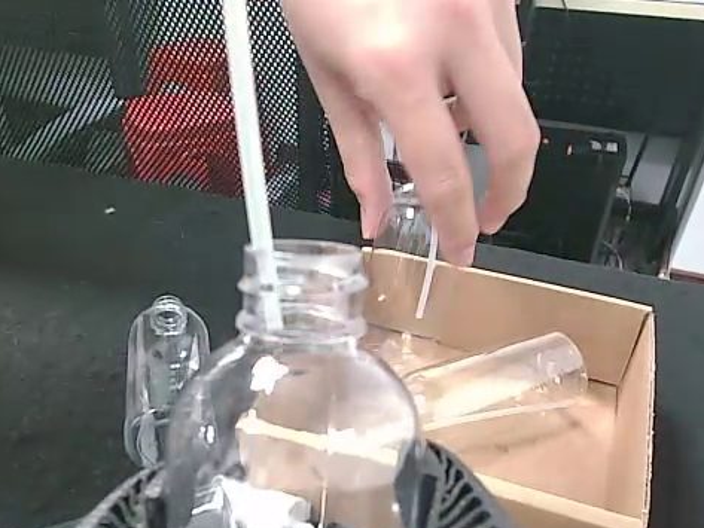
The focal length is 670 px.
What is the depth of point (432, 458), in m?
0.135
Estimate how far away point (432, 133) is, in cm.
25.2
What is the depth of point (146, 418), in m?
0.310
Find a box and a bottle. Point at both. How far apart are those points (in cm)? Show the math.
Box: at (570, 479), depth ≈ 30.0 cm
Bottle: at (295, 420), depth ≈ 12.4 cm
Difference in the image plane ≈ 12.3 cm
Depth difference = 30.0 − 12.4 = 17.6 cm
Straight-line distance = √(difference in the image plane² + depth difference²) = √(12.3² + 17.6²) = 21.5 cm
